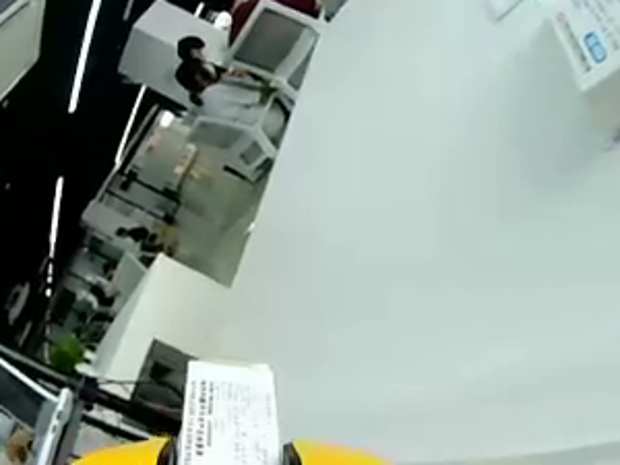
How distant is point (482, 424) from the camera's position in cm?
18.7

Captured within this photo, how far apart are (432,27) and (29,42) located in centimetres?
361.5

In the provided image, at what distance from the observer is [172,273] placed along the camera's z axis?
1.99 metres

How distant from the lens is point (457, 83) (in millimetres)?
363

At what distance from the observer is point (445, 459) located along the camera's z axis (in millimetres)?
193

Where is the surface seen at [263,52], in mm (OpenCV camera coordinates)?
(-218, -964, 2209)

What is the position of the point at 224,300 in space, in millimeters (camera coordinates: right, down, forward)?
(-413, 333, 2095)

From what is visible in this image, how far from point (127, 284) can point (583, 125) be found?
9.580 feet

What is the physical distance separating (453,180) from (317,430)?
0.20 m

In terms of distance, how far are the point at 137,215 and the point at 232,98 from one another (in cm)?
263.1

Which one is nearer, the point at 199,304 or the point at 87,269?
the point at 199,304

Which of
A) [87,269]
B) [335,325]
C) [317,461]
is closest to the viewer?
[317,461]

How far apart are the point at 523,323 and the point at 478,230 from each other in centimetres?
7.8

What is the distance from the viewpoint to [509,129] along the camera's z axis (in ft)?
0.91

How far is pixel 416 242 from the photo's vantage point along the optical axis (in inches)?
12.42

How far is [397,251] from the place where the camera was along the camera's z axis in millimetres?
333

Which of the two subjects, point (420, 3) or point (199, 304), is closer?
point (420, 3)

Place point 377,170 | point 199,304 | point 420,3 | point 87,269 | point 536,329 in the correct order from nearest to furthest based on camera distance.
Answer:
1. point 536,329
2. point 377,170
3. point 420,3
4. point 199,304
5. point 87,269

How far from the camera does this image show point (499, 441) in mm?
173

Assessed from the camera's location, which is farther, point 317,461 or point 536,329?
point 536,329

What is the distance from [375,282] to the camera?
0.34 metres

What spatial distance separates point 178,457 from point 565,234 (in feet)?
0.66

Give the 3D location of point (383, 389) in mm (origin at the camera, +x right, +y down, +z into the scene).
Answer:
(49, 98, 265)
